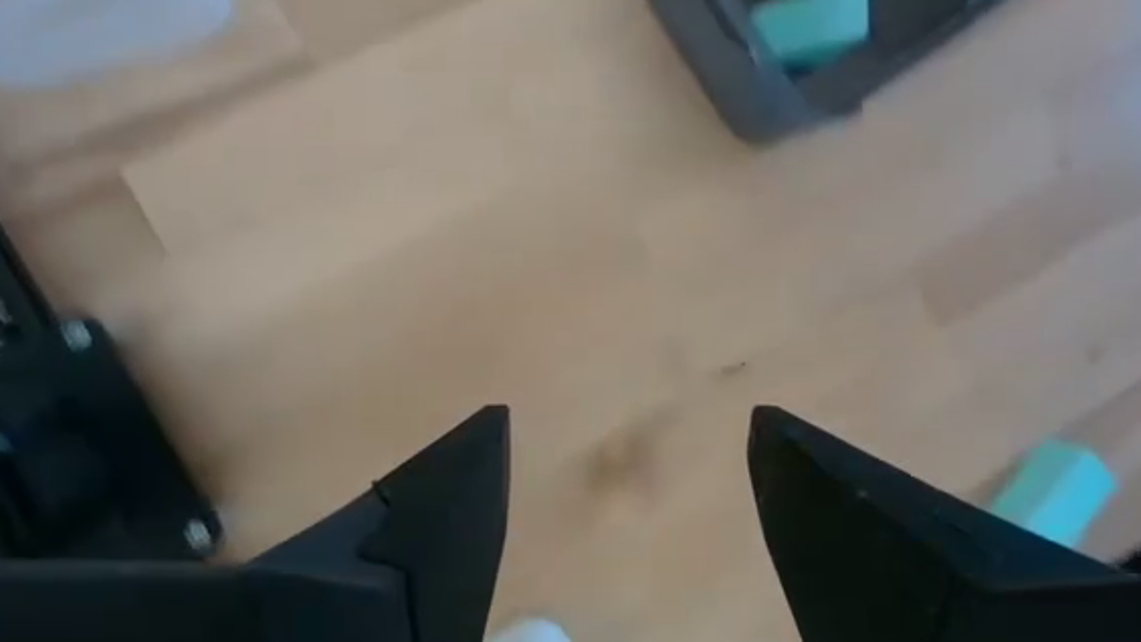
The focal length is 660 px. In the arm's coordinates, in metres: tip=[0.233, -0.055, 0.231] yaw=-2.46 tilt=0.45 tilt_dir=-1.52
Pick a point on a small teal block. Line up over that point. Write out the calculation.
Small teal block: at (1061, 491)
Spot straight below the gripper: (453, 372)
Error right in the picture ≈ 0.355 m
Error up in the picture ≈ -0.075 m
Picture right, in the arm's axes = (cos(yaw), sin(yaw)) = (cos(-2.46), sin(-2.46)) = (-0.777, -0.630)
Picture up, in the arm's axes = (-sin(yaw), cos(yaw)) = (0.630, -0.777)
Move = error right * picture right + error up * picture up = 0.355 * (-0.777, -0.630) + (-0.075) * (0.630, -0.777) = (-0.323, -0.165) m
Target = tip + move = (0.233, -0.055) + (-0.323, -0.165) = (-0.090, -0.220) m
Length of the move = sqrt((-0.323)^2 + (-0.165)^2) = 0.363 m
Lined up already (within 0.02 m)? 0.363 >= 0.02, so no
